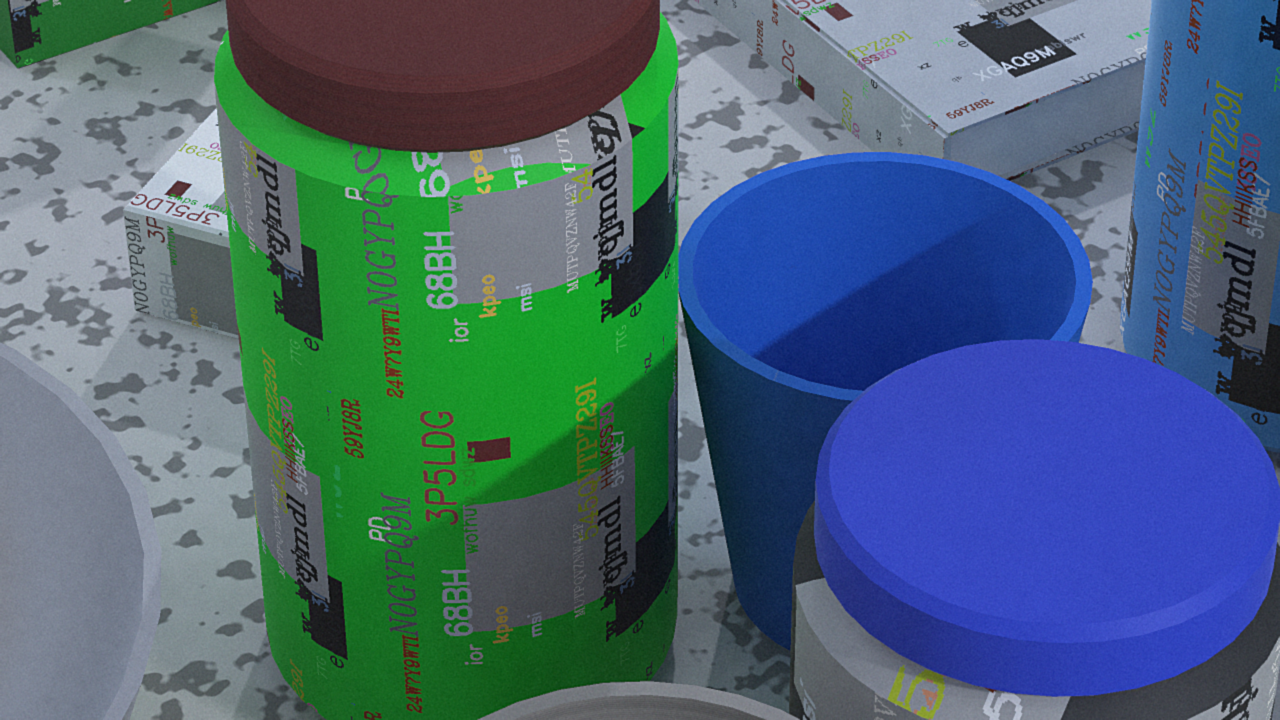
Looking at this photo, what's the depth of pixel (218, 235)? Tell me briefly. About 744 mm.
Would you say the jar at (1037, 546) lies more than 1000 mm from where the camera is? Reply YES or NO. NO
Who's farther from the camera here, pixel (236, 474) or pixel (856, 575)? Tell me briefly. pixel (236, 474)
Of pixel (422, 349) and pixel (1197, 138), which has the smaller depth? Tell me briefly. Pixel (422, 349).
